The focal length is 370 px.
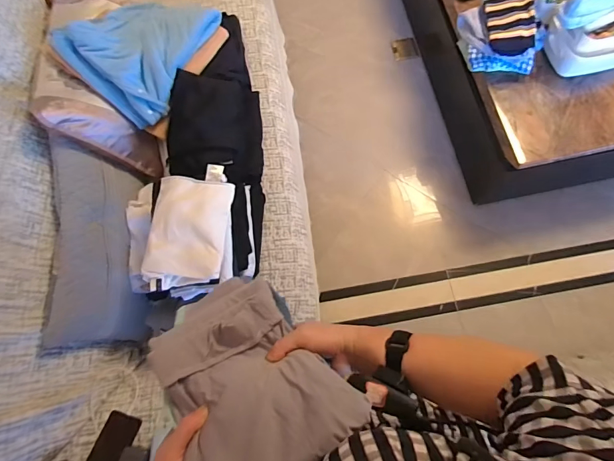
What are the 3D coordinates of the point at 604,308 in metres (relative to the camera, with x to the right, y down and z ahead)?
(1.125, 0.295, 1.326)

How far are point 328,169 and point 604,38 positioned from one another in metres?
1.041

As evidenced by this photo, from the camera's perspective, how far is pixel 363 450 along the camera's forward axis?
301mm

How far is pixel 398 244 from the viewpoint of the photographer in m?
1.513

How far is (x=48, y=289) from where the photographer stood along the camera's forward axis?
95.2cm

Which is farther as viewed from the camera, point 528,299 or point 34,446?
point 528,299

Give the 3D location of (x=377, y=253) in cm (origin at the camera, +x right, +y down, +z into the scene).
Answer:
(29.4, 9.5, 150.7)

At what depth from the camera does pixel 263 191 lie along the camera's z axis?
115.5 centimetres

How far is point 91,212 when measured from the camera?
0.994 metres

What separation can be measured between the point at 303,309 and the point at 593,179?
1.428 metres

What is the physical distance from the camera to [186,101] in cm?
105.4

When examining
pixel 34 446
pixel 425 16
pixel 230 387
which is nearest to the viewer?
pixel 230 387

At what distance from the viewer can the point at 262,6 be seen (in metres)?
1.411

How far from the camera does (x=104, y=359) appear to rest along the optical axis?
978 millimetres

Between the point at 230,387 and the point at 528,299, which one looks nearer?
the point at 230,387

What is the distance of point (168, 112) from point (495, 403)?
3.463 feet

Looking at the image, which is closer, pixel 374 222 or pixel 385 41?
pixel 374 222

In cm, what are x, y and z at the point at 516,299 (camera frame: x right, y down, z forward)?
(84.1, 27.6, 143.2)

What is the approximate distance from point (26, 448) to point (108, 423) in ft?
0.481

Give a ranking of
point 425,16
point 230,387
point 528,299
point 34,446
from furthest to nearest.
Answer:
point 425,16 > point 528,299 > point 34,446 > point 230,387

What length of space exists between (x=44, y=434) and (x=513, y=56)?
1.622 metres

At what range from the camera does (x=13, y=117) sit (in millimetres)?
1037

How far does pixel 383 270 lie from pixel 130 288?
90.2cm
